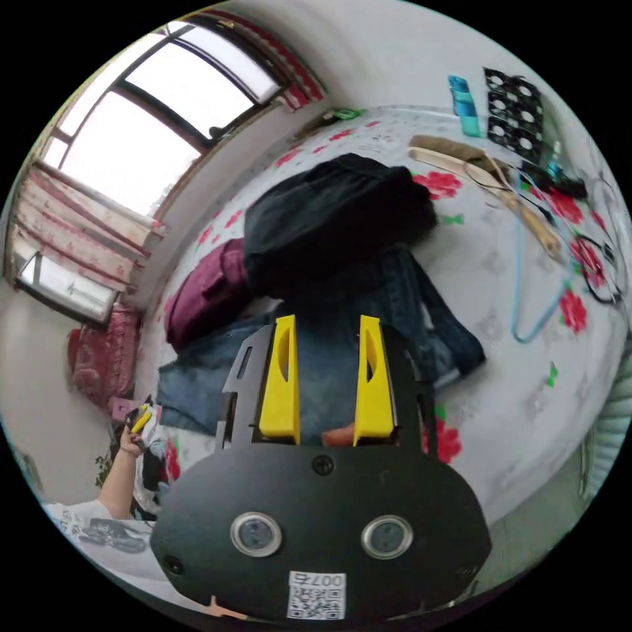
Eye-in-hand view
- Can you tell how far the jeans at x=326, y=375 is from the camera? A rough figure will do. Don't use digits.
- twelve inches
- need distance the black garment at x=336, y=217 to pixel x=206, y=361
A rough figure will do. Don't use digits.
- twenty-one inches
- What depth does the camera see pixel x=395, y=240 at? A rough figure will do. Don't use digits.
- thirteen inches
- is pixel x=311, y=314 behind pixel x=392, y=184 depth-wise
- yes
